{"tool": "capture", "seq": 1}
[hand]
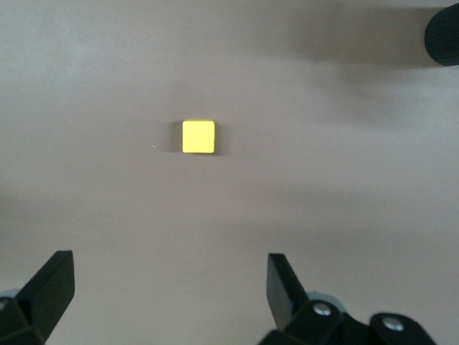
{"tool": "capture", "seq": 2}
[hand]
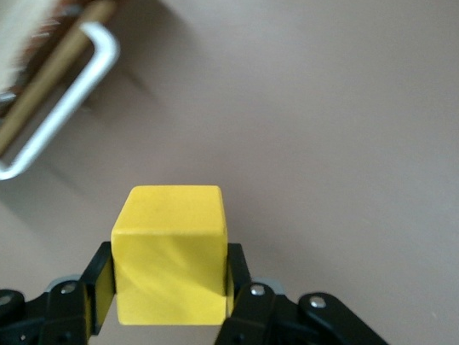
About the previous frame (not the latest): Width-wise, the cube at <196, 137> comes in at 51 mm.
